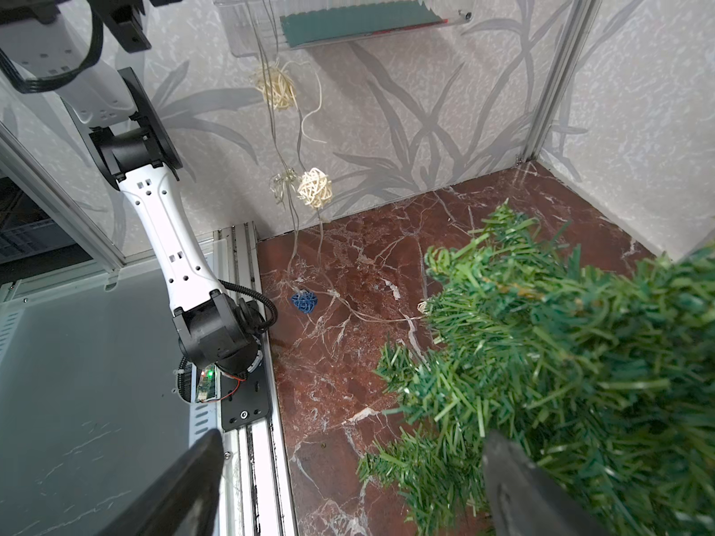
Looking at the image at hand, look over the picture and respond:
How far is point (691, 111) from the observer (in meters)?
0.496

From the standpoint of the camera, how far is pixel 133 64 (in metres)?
0.448

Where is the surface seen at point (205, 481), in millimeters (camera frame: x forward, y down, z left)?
(80, 54, 41)

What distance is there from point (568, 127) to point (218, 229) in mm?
827

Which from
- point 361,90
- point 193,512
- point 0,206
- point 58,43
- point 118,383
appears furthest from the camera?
point 0,206

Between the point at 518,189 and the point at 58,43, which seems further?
the point at 518,189

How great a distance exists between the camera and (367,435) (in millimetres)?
413

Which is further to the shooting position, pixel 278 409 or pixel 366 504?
pixel 278 409

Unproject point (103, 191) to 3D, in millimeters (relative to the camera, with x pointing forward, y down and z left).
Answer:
(554, -133, 476)

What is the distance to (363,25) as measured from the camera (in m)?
0.417

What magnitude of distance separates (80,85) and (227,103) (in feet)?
0.797

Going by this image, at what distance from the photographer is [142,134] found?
0.393 meters

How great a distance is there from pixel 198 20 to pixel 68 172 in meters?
0.335

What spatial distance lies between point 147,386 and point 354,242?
1.411 ft

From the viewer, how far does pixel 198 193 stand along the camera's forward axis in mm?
614

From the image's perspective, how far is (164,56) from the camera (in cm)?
45.3

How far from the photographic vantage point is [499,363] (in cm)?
15.7

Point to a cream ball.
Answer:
(315, 189)
